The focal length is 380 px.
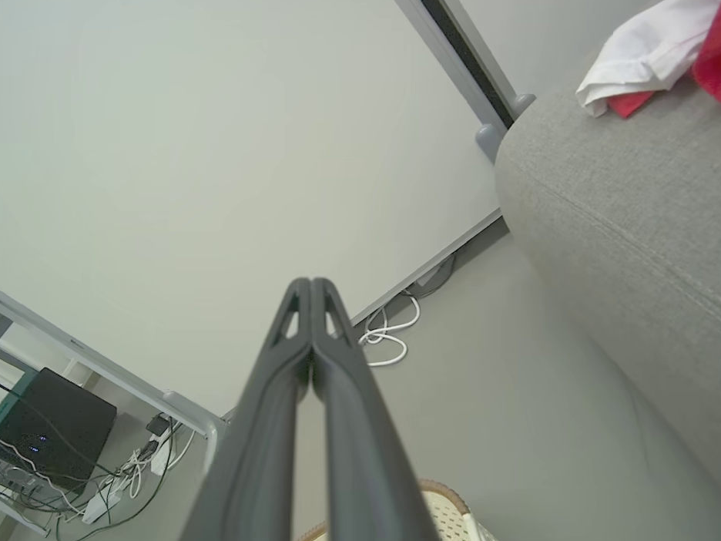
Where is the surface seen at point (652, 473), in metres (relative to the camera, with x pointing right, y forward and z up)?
(0.330, 0.452, -0.230)

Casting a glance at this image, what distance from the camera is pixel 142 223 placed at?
703mm

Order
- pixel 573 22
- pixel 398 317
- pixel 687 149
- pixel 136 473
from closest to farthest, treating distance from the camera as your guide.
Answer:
pixel 687 149, pixel 573 22, pixel 398 317, pixel 136 473

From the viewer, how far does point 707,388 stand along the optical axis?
218mm

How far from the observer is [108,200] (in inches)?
26.34

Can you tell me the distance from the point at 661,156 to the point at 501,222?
657 millimetres

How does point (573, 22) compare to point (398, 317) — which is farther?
point (398, 317)

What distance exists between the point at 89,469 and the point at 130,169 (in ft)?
5.814

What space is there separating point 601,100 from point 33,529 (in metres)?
2.494

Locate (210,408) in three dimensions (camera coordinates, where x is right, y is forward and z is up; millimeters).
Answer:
(-410, 987, -379)

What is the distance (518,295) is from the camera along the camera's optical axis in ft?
2.433

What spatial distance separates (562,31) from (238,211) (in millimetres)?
647

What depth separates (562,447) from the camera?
1.732 feet

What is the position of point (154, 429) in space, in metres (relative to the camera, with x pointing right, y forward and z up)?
(-0.775, 1.328, -0.602)

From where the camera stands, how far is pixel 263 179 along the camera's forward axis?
701 mm

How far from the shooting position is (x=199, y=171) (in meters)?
0.672

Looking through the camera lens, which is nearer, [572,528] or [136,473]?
[572,528]

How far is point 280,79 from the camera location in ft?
2.038

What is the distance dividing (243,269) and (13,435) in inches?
62.34

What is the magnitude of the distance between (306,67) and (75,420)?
7.049 feet

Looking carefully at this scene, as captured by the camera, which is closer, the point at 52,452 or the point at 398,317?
the point at 398,317

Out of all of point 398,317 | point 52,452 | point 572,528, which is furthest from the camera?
point 52,452

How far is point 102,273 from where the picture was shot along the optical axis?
74.2 centimetres
